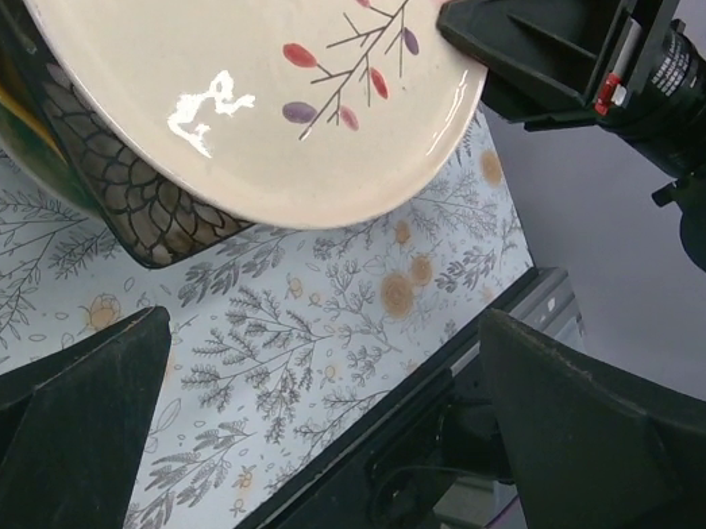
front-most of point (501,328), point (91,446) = Point (91,446)
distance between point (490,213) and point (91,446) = 51.3 centimeters
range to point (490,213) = 56.6 centimeters
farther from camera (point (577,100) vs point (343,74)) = Point (577,100)
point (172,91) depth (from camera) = 15.3 centimeters
